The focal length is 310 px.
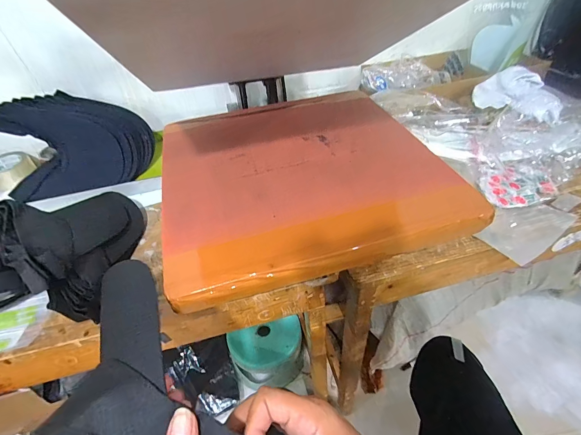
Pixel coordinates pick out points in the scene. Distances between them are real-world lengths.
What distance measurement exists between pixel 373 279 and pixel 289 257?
7.83 inches

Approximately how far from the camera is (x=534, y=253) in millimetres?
535

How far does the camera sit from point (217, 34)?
0.663 m

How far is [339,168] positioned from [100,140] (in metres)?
0.513

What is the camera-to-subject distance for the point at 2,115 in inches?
22.66

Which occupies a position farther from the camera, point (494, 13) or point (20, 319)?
point (494, 13)

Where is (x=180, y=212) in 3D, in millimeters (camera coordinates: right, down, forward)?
(-134, -6, 377)

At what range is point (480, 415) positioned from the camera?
21.09 inches

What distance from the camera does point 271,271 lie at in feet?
1.033

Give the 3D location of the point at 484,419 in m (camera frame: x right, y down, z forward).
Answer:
(0.332, 0.346, 0.530)

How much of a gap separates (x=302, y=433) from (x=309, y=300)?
307 mm

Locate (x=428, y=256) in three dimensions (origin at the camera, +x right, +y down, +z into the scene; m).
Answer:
(0.220, 0.062, 0.492)

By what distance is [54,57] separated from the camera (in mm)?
651

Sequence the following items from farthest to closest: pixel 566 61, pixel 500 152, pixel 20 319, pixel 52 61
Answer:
1. pixel 566 61
2. pixel 52 61
3. pixel 500 152
4. pixel 20 319

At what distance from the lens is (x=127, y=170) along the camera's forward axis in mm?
673

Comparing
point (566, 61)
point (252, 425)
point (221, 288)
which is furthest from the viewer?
point (566, 61)

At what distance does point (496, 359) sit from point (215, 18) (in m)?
1.321

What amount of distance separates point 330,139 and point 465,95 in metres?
0.506

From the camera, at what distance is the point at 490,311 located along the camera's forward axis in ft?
3.674

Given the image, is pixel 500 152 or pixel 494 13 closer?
pixel 500 152

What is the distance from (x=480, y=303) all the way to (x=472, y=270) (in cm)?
64.7

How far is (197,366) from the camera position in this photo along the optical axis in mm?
993

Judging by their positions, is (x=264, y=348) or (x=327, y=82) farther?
(x=264, y=348)
